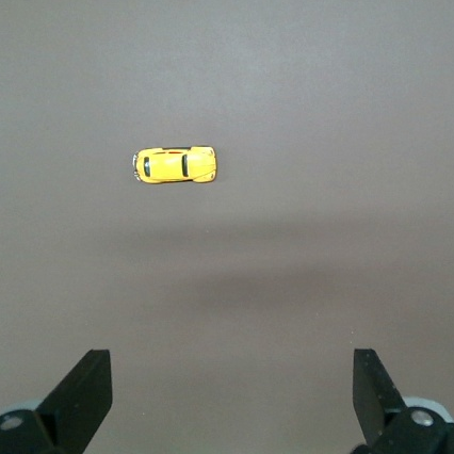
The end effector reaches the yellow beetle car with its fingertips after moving 0.10 m left, 0.08 m up and 0.38 m forward.
